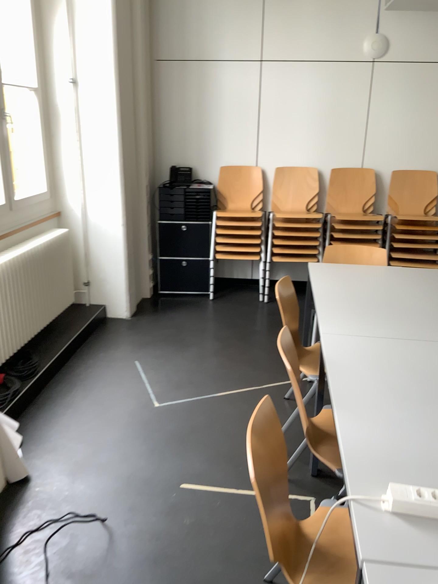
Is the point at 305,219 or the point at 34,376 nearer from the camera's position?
the point at 34,376

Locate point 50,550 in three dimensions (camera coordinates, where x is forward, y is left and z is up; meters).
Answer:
(1.90, 0.65, -1.03)

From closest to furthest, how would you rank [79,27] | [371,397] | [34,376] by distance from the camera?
[371,397] < [34,376] < [79,27]

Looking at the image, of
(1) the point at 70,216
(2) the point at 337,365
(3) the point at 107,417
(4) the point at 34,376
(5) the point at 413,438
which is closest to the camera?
(5) the point at 413,438

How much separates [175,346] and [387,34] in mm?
3284

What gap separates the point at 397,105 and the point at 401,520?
4150 mm

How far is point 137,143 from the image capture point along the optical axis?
4.34 metres

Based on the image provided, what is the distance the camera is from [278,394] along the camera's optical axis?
9.59 feet

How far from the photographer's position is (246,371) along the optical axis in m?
3.31

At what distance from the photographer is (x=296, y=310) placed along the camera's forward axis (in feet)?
8.82

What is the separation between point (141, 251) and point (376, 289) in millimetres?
2437

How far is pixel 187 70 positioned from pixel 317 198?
1.70m

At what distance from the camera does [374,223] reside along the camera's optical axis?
4469 mm

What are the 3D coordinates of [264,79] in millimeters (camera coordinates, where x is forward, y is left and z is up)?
(4488, -428, 1892)

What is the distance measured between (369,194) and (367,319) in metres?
2.63

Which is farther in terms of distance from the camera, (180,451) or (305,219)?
(305,219)

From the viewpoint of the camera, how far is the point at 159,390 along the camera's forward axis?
307 cm

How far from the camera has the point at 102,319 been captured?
409 cm

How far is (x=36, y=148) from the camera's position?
3.52 m

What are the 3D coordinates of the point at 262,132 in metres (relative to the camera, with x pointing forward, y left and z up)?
(4.63, -0.42, 1.45)

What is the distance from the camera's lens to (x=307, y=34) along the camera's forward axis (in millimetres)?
4352

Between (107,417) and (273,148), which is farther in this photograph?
(273,148)

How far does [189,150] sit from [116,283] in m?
1.59
